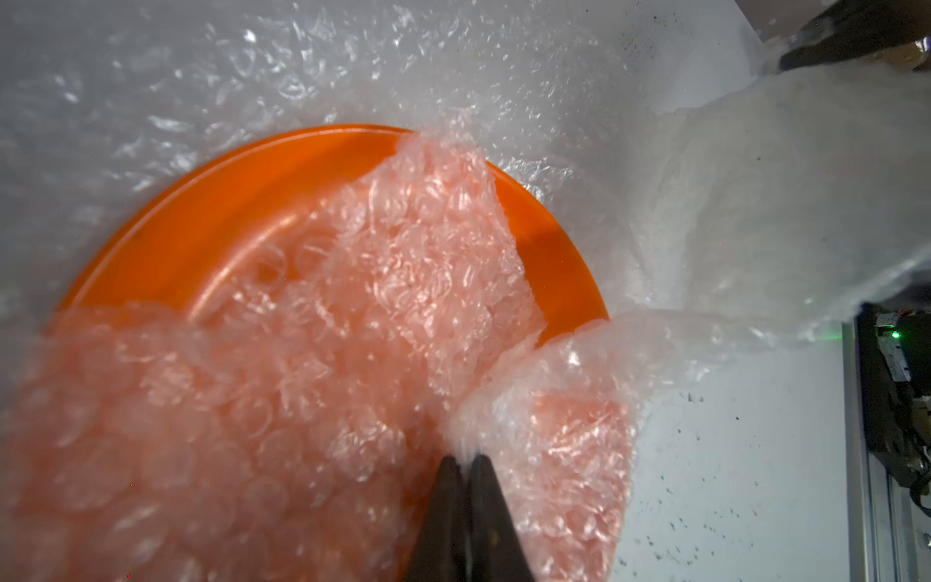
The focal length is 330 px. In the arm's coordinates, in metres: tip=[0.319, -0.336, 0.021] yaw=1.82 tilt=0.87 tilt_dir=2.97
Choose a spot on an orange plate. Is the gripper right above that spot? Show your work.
Orange plate: pixel (211, 211)
Where the gripper would land: (446, 463)
Error right in the picture ≈ -0.075 m
Error up in the picture ≈ 0.067 m
Picture right, in the arm's axes = (cos(yaw), sin(yaw)) = (cos(1.82), sin(1.82)) = (-0.247, 0.969)
Picture up, in the arm's axes = (-sin(yaw), cos(yaw)) = (-0.969, -0.247)
Move = error right × picture right + error up × picture up = -0.075 × (-0.247, 0.969) + 0.067 × (-0.969, -0.247) = (-0.046, -0.089) m
Goal = tip + move = (0.319, -0.336) + (-0.046, -0.089) = (0.273, -0.425) m
Length of the move = √((-0.046)² + (-0.089)²) = 0.100 m
Lined up (within 0.02 m)? 0.100 ≥ 0.02, so no
